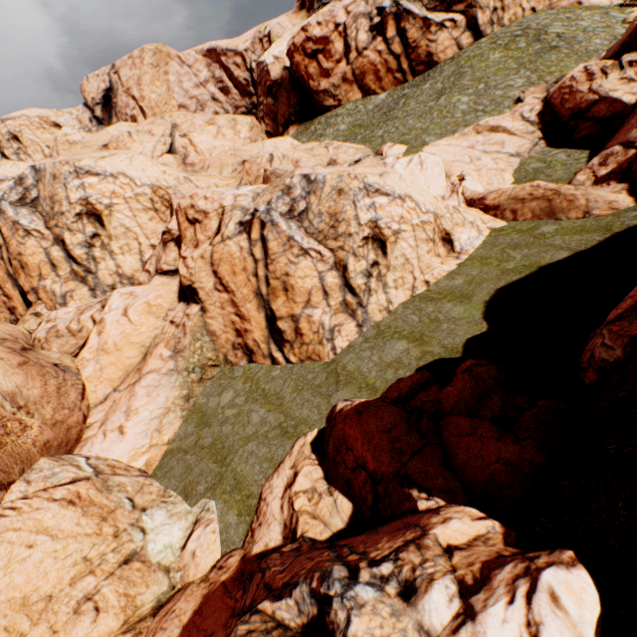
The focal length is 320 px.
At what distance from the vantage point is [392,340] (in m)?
14.4

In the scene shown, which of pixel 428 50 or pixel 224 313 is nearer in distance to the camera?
pixel 224 313

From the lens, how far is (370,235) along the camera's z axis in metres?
15.5

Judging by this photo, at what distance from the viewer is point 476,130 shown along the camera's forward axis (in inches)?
1006

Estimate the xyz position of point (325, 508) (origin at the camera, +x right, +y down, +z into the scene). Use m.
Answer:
(0.22, 5.62, 9.45)

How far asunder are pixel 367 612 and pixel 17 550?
10.9 metres

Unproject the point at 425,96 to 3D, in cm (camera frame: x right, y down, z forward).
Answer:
(1236, -2569, 3678)

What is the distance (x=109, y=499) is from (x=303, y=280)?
1158 cm

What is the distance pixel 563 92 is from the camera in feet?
73.9

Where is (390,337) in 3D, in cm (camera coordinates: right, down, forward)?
(331, 89, 1462)

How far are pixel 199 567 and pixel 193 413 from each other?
25.7ft

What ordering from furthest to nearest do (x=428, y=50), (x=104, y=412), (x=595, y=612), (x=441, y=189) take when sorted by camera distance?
(x=428, y=50) → (x=441, y=189) → (x=104, y=412) → (x=595, y=612)

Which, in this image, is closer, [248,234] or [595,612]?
[595,612]

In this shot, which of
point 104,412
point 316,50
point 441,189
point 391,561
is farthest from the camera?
point 316,50

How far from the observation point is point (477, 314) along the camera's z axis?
13.5m

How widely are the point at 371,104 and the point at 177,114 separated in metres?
27.9

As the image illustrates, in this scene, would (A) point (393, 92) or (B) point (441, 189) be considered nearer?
(B) point (441, 189)

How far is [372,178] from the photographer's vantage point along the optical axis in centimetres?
1602

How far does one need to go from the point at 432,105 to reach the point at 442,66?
40.7 ft

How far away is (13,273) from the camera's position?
28.7 m

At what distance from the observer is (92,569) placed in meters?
9.48

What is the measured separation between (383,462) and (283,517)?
378 centimetres

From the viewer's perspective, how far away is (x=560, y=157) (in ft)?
71.8
